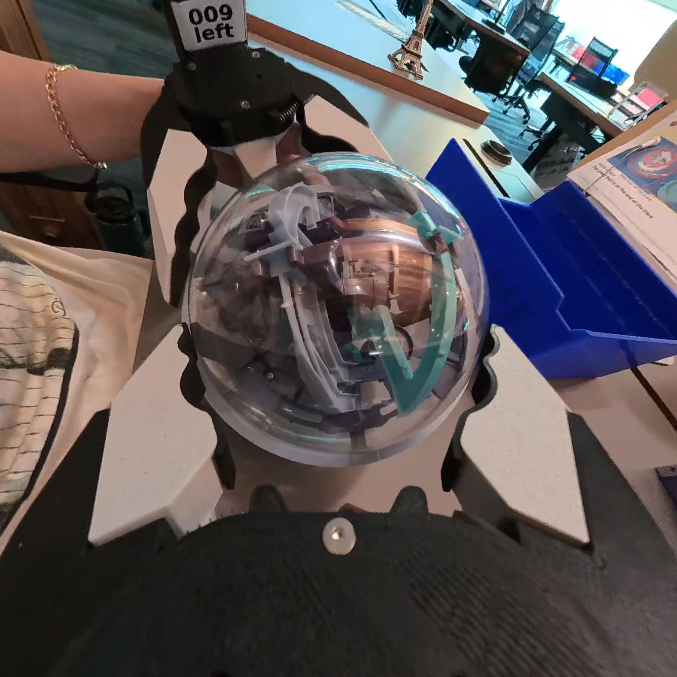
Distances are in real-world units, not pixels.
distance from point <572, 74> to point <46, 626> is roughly 525.7 cm
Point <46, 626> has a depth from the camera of 4.3 cm.
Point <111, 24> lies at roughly 192.1 cm from the camera.
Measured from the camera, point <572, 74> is 328.3 cm away.
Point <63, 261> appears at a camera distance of 25.0 cm.
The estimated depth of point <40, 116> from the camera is 22.2 cm.
